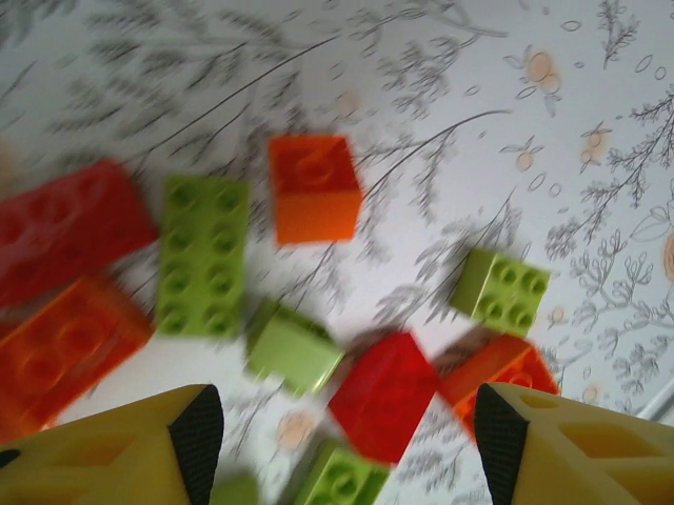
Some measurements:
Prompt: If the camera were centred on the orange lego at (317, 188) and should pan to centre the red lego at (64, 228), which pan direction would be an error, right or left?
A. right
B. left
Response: A. right

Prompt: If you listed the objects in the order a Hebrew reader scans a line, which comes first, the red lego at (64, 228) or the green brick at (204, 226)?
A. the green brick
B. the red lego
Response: A. the green brick

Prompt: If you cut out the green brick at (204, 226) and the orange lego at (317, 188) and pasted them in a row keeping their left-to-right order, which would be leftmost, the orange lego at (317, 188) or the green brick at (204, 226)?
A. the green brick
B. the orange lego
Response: A. the green brick

